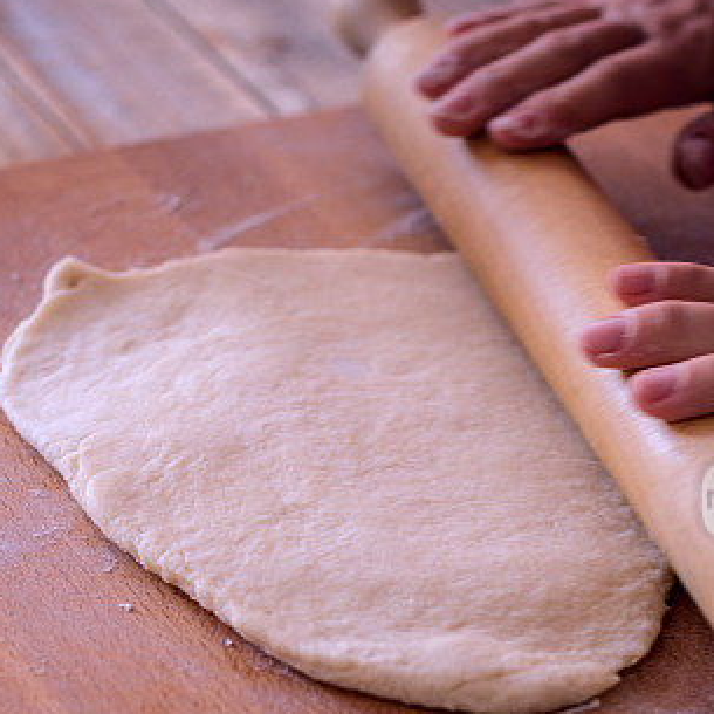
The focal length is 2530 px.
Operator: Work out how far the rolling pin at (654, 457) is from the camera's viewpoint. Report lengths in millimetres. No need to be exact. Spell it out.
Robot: eight hundred sixty-four millimetres
